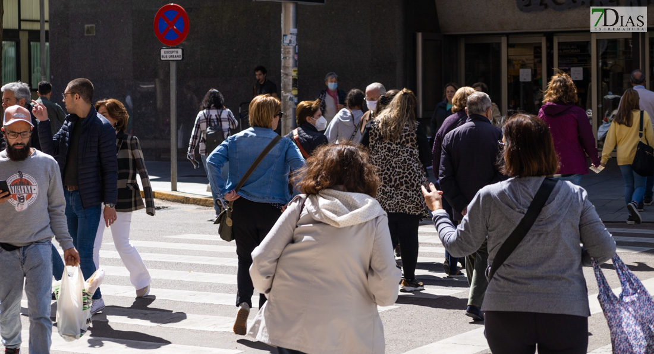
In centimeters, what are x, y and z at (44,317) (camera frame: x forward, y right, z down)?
(964, -160, 79)

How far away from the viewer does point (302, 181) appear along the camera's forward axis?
746 centimetres

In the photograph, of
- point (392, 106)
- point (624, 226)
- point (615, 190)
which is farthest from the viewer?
point (615, 190)

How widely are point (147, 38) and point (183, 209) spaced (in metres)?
13.5

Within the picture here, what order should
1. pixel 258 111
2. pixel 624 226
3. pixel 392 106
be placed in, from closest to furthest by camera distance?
pixel 258 111
pixel 392 106
pixel 624 226

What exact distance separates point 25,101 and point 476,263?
549cm

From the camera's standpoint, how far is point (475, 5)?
37.3 metres

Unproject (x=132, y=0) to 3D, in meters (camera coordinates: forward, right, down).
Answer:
(40.31, -4.61, -4.16)

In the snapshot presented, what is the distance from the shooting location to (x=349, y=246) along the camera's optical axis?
23.5 ft

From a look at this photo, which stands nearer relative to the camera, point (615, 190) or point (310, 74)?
point (615, 190)

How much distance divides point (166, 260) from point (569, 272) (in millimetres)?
11809

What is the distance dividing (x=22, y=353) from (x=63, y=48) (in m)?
32.1

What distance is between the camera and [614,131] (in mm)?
21922

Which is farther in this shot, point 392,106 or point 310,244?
point 392,106

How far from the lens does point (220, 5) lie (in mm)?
38781

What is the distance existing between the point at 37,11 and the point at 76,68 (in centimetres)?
2376

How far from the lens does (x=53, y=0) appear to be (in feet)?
140

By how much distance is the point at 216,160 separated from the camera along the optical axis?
12.0 metres

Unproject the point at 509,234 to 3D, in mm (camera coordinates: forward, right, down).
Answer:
(7082, 757, 240)

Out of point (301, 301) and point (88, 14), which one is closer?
point (301, 301)

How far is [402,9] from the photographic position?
116 ft

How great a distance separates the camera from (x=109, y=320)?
13.2 m

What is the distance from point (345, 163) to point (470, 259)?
18.3 ft
